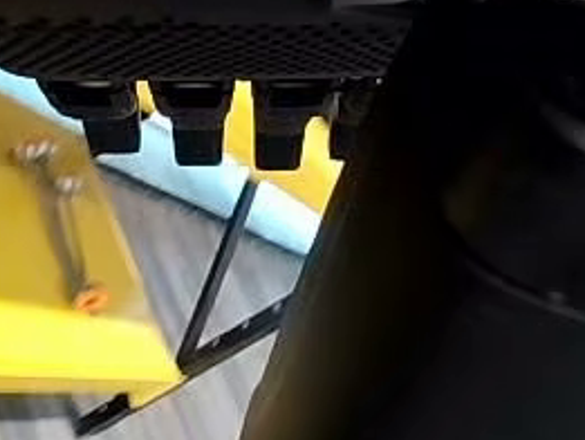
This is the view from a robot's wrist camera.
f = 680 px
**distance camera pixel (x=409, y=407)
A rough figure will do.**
The camera is 9cm from pixel (x=409, y=407).

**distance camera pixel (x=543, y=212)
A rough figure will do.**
The camera is 7cm from pixel (x=543, y=212).

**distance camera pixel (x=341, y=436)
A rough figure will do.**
The camera is 9cm from pixel (x=341, y=436).

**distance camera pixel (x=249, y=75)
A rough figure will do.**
The camera is 9cm from pixel (x=249, y=75).

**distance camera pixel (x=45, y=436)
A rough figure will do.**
The camera is 94cm from pixel (x=45, y=436).

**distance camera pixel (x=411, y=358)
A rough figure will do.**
The camera is 8cm from pixel (x=411, y=358).

